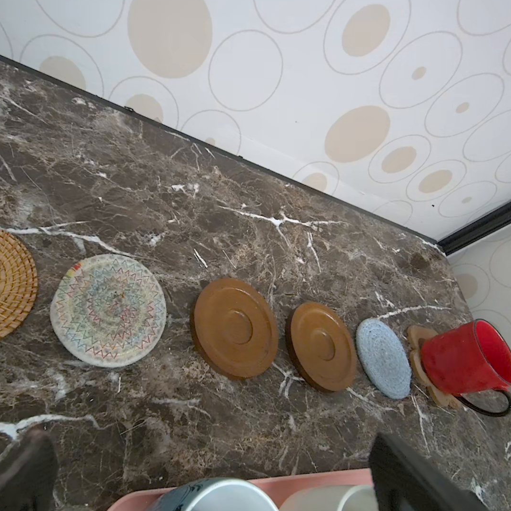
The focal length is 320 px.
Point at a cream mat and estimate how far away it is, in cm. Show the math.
Position in the image: (107, 310)
Endpoints: (58, 286), (161, 336)
Apparent size = √((161 − 58)² + (336 − 286)²) = 114 px
Physical size ≈ 10.3 cm
Depth = focal length × physical size ÷ apparent size = 320 × 10.3 ÷ 114 = 28.9 cm
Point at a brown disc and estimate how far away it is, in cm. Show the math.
Position in the image: (235, 327)
Endpoints: (201, 291), (269, 367)
Apparent size = √((269 − 201)² + (367 − 291)²) = 102 px
Physical size ≈ 10.9 cm
Depth = focal length × physical size ÷ apparent size = 320 × 10.9 ÷ 102 = 34.2 cm
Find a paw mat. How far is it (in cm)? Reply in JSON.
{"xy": [421, 343], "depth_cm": 52.4}
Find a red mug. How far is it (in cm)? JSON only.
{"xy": [467, 358], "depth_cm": 44.2}
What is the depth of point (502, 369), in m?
0.46
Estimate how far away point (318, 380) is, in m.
0.38
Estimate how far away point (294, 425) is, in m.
0.35
